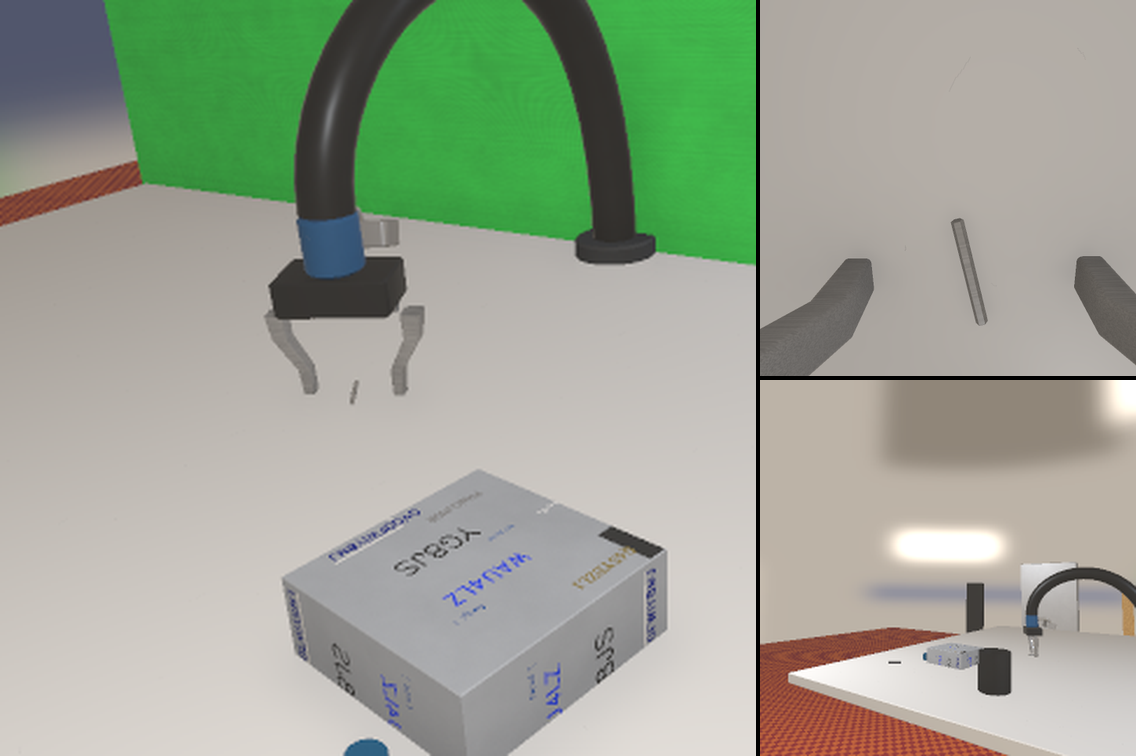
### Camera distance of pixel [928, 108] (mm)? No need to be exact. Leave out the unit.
109

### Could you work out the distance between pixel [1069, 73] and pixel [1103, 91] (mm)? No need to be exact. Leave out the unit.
13

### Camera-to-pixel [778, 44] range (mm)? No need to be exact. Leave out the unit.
107

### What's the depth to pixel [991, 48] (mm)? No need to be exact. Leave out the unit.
104

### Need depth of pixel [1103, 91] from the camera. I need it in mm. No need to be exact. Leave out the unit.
105

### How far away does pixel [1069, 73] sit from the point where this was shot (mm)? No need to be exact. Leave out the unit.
104

